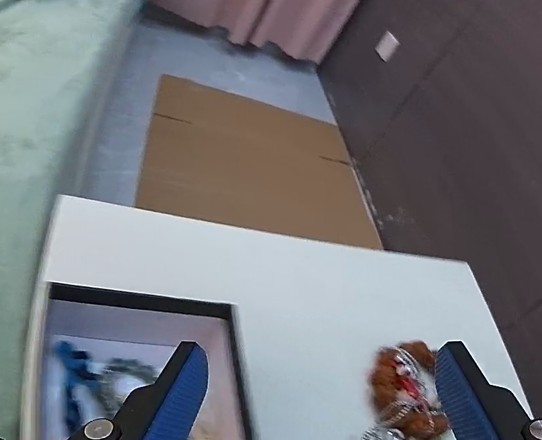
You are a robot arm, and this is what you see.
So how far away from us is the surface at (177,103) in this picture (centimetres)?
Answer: ~120.6 centimetres
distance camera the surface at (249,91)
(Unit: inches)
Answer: ~56.3 inches
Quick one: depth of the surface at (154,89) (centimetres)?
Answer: ~120.5 centimetres
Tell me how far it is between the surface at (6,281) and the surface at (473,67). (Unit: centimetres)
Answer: ~107.8 centimetres
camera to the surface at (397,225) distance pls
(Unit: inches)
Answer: ~43.7 inches
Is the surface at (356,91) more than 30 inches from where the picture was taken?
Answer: yep
